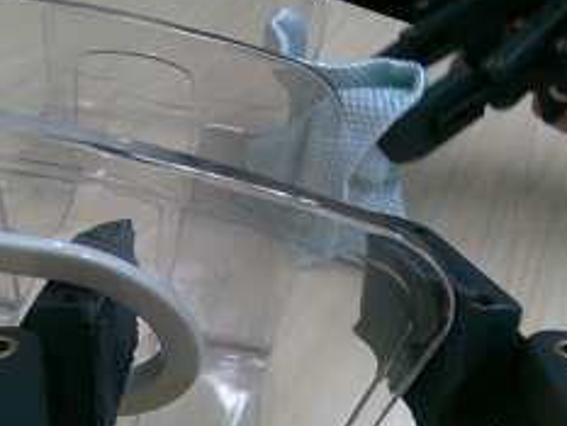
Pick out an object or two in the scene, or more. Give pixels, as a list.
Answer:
- clear bin [91, 139]

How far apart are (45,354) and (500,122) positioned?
1.295ft

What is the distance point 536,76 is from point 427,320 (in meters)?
0.172

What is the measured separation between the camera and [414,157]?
0.225 meters

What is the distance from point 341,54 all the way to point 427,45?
0.646ft

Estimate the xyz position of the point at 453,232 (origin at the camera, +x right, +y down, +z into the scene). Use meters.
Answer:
(0.090, 0.011, 0.303)

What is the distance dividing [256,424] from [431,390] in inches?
5.11

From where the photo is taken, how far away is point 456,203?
322 mm

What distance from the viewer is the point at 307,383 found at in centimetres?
21.2

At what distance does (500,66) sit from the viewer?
0.211 m

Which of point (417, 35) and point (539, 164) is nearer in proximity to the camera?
point (417, 35)

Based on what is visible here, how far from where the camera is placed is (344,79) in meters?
0.232

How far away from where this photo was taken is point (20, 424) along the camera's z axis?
4.9 cm

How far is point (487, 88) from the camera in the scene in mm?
214

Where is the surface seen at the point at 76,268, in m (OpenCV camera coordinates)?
(-0.030, 0.008, 0.072)

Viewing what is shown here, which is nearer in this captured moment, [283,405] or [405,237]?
[405,237]

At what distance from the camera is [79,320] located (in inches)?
2.67

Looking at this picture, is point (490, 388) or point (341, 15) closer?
point (490, 388)
